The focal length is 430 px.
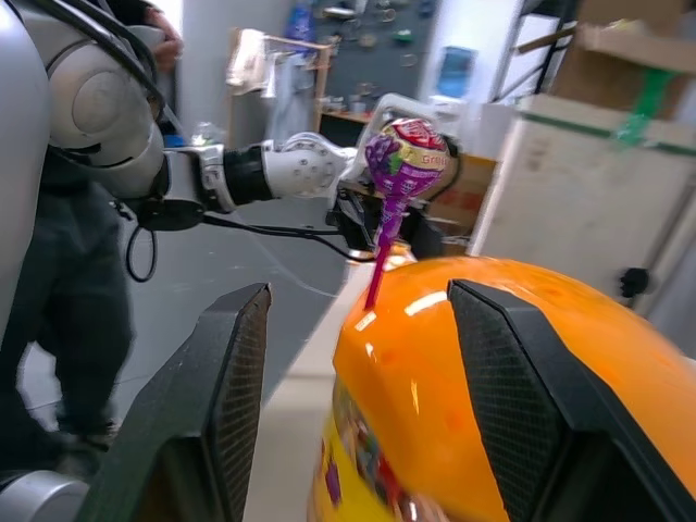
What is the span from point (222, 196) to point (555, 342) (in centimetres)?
38.0

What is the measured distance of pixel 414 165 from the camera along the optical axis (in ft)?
0.48

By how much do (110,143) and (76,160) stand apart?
3.1cm

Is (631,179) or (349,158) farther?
(631,179)

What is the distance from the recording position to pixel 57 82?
0.811 ft

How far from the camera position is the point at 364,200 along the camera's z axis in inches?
16.38

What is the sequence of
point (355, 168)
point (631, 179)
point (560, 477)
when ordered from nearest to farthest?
point (560, 477) < point (355, 168) < point (631, 179)

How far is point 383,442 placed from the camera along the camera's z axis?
5.41 inches

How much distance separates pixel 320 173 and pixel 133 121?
169 mm

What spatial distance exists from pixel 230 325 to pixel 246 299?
10 mm

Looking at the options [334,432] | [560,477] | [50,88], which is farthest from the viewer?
[50,88]

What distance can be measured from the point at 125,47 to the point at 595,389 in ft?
1.06

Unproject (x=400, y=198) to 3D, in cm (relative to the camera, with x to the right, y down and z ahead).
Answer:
(2.1, -2.2, 15.2)

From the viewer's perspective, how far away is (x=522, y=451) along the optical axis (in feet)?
0.22

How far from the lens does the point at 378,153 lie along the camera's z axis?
149 millimetres

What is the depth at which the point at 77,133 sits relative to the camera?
272mm

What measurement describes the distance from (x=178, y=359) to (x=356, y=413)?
94 millimetres

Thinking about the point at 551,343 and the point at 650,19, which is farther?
the point at 650,19

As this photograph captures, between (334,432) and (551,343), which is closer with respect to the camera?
(551,343)

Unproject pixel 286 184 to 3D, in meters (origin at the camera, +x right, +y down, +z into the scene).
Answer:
(-0.053, -0.073, 0.413)

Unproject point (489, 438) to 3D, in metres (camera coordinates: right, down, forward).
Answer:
(0.028, 0.034, 0.080)

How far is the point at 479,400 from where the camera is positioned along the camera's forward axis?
8.7 cm

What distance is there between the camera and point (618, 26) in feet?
2.98
